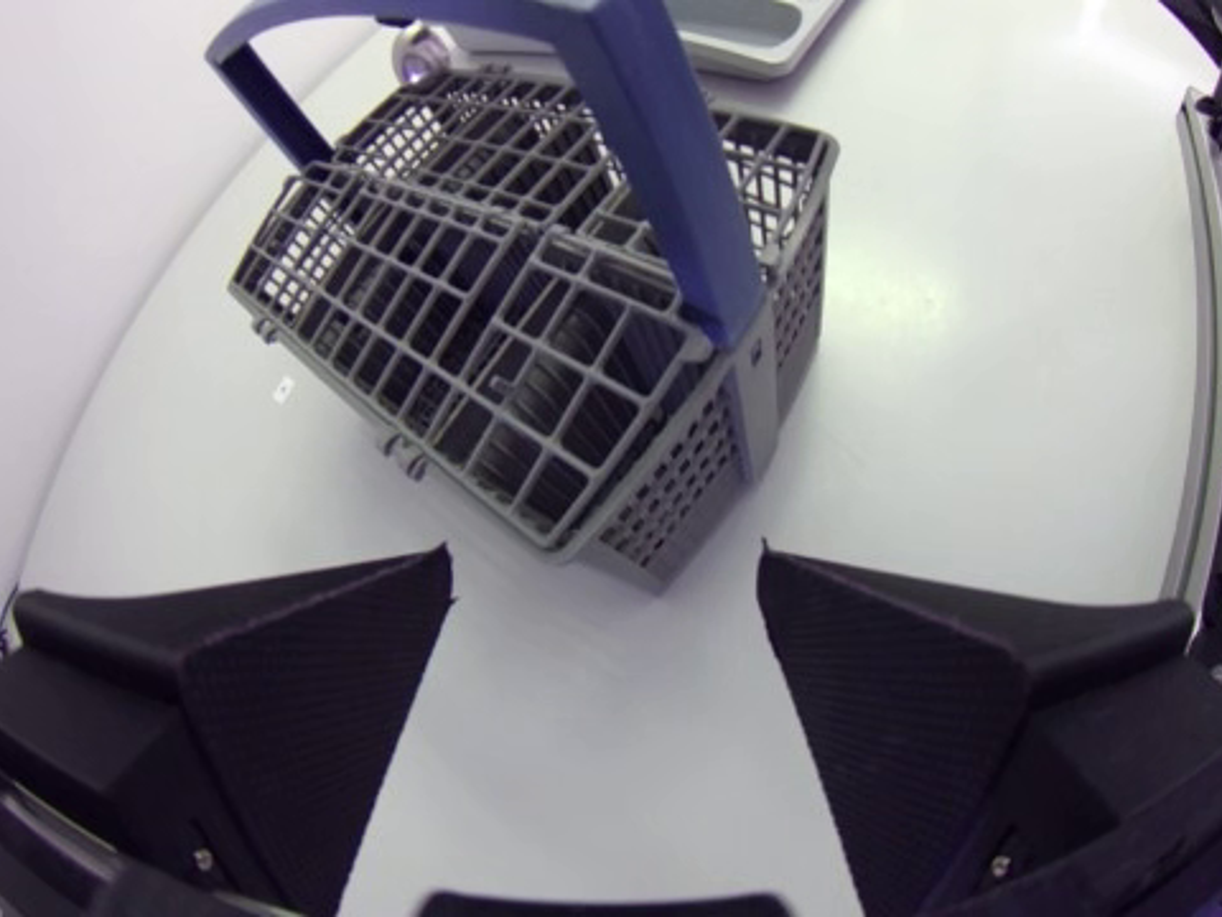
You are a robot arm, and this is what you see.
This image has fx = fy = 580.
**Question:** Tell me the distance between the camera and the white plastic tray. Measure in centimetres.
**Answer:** 36.3

